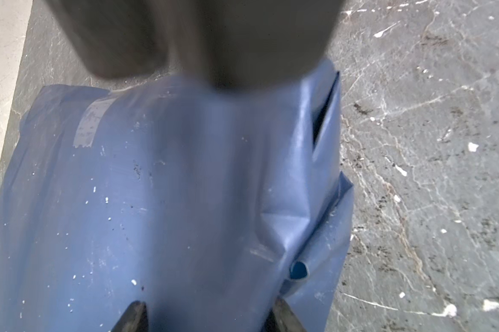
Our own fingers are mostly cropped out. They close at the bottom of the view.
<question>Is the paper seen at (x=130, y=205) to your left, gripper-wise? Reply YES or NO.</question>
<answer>YES</answer>
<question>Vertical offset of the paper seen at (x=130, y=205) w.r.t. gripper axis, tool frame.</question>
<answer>2.5cm up</answer>
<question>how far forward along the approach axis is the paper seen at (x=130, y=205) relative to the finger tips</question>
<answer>2.9cm</answer>
